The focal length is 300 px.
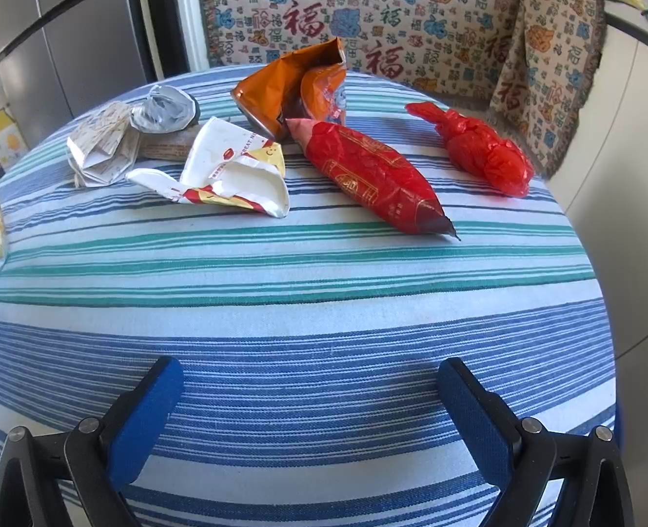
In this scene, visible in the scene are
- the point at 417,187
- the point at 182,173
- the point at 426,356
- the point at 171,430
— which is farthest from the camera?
the point at 182,173

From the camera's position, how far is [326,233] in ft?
0.522

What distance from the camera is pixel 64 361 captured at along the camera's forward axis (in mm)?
103

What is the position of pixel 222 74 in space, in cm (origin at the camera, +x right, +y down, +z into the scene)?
(-14.1, -27.4, 35.5)

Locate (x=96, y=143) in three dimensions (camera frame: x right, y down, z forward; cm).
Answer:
(-16.6, -9.2, 16.2)

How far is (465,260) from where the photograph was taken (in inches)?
5.92

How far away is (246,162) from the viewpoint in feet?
0.550

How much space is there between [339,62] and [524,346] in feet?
0.631

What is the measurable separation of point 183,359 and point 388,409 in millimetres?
86

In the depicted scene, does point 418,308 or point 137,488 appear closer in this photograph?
point 137,488

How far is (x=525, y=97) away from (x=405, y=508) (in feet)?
3.475

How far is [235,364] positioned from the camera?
113 mm

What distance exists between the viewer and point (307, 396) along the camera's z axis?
0.107 metres

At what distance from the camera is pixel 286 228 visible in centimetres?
16.1

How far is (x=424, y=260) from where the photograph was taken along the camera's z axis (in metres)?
0.149

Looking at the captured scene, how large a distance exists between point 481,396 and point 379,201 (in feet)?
0.353

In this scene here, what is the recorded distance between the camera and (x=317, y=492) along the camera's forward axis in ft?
0.274

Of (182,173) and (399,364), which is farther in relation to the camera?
(182,173)

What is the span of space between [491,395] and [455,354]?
0.135 ft

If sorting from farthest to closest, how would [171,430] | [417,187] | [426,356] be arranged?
[417,187], [426,356], [171,430]

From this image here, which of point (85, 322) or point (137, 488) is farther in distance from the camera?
point (85, 322)

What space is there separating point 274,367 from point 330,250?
0.065m

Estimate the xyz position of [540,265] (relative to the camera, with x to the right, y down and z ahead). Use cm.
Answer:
(13.4, -0.1, 15.1)
